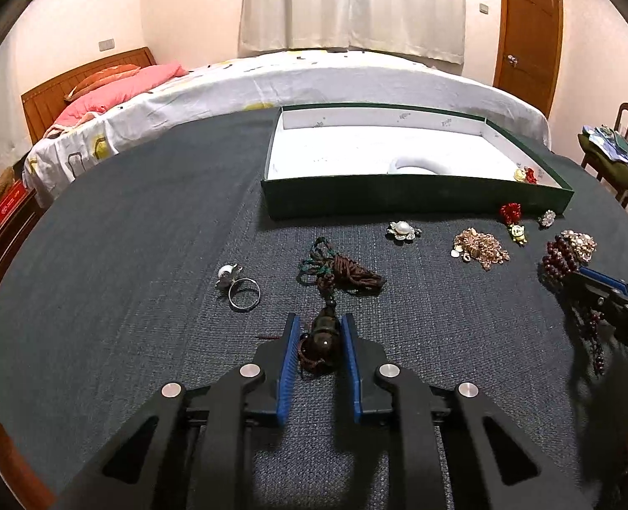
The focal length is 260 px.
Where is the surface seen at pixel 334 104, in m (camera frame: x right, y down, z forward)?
(0.027, -0.206, 0.311)

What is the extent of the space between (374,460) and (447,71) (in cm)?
230.0

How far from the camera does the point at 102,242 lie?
19.1 centimetres

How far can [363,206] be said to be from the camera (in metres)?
0.184

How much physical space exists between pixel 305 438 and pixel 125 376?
0.356 feet

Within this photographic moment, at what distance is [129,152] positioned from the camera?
1.214 ft

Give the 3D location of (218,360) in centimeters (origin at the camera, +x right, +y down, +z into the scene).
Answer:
(-5.0, 5.4, 11.9)

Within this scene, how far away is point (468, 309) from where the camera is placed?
0.431 feet

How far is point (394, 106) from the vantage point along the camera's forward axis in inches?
12.26

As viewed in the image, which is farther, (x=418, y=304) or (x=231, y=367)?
(x=418, y=304)

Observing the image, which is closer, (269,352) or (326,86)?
(269,352)

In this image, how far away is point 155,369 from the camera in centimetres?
11.4

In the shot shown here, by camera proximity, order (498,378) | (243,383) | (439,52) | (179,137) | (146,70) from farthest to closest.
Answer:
1. (439,52)
2. (146,70)
3. (179,137)
4. (498,378)
5. (243,383)

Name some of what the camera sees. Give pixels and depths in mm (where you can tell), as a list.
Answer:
- bed (279,80): 497 mm
- pearl brooch (402,230): 170 mm
- pearl ring (238,287)
- chair (619,171)
- brown corded necklace (345,273)

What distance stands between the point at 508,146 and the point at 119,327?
19.00 inches

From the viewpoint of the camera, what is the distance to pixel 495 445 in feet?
0.131

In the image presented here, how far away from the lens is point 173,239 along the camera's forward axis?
185 mm

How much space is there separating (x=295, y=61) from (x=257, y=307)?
96.8 centimetres
